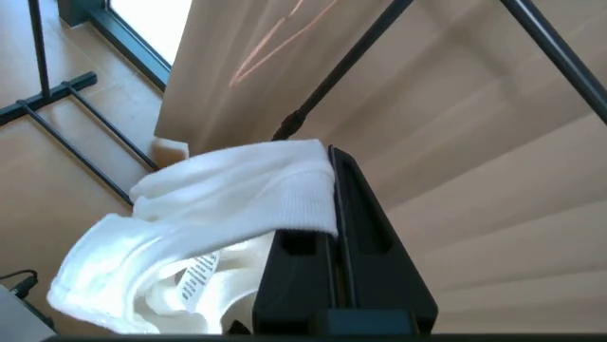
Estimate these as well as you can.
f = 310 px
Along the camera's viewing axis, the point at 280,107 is 104.0 cm out.
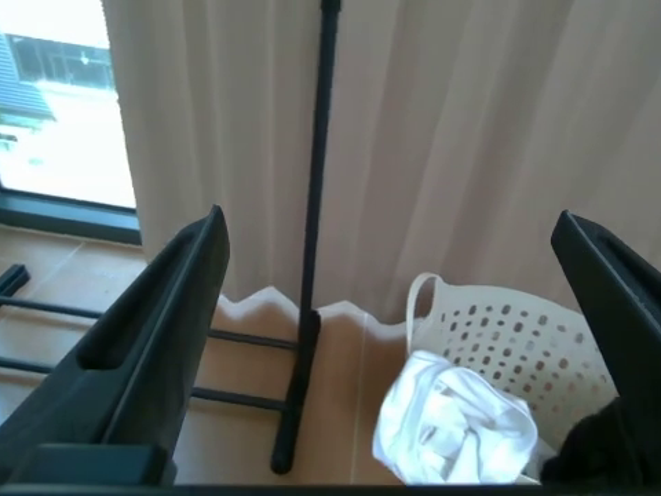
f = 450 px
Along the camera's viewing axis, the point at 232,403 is 115.1 cm out.
